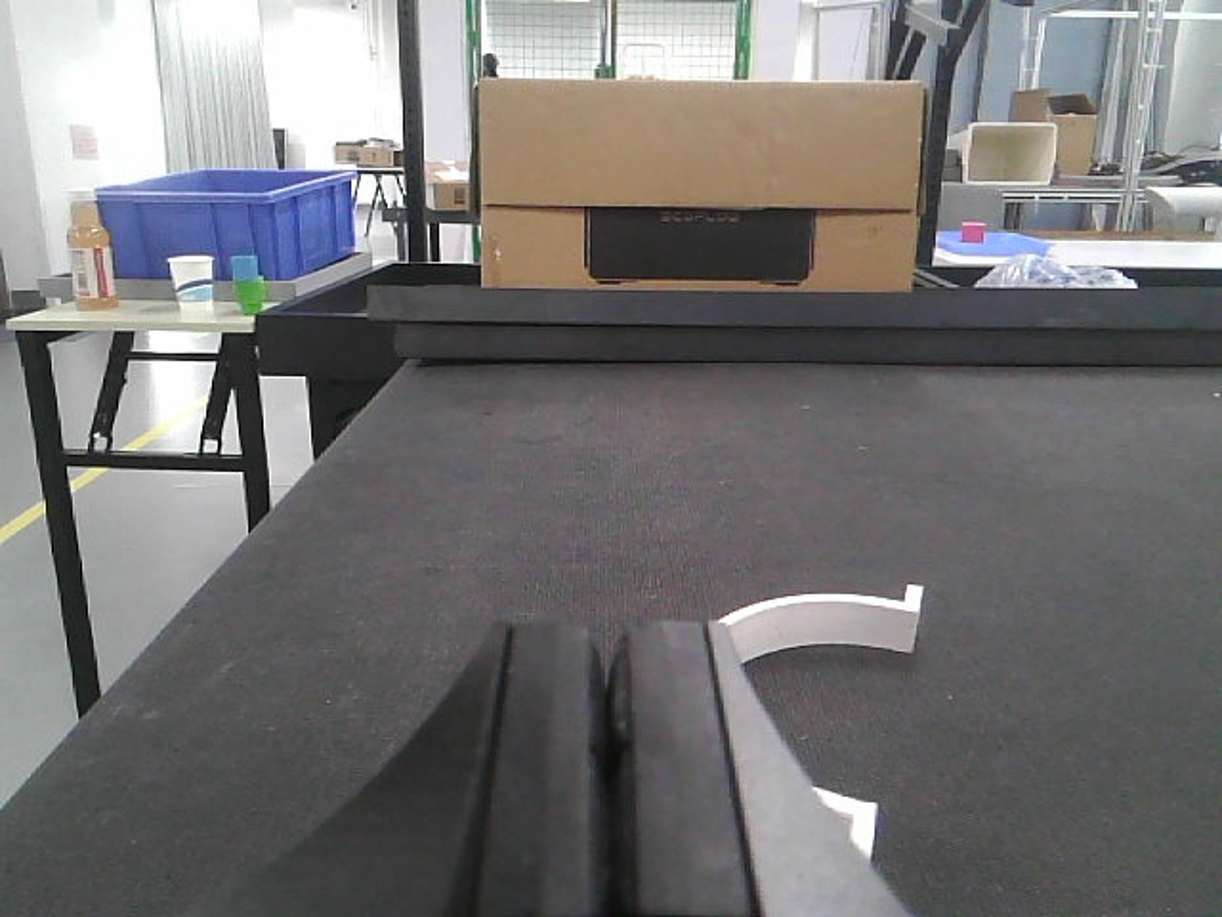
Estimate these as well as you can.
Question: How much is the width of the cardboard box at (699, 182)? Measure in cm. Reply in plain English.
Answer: The cardboard box at (699, 182) has a width of 21.6cm.

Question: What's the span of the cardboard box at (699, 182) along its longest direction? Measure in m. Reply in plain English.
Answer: The span of the cardboard box at (699, 182) along its longest direction is 0.465m.

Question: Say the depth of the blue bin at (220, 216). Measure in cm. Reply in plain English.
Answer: The blue bin at (220, 216) sits 158.5cm from the camera.

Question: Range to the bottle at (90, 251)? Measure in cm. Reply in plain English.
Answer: The bottle at (90, 251) sits 147.6cm from the camera.

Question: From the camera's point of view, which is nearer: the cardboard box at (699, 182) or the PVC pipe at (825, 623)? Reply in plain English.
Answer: Between the PVC pipe at (825, 623) and the cardboard box at (699, 182), the nearer to the camera turns out to be the PVC pipe.

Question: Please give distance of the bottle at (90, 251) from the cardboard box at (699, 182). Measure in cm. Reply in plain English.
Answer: The cardboard box at (699, 182) lies at a distance from the bottle at (90, 251) of about 100.7cm.

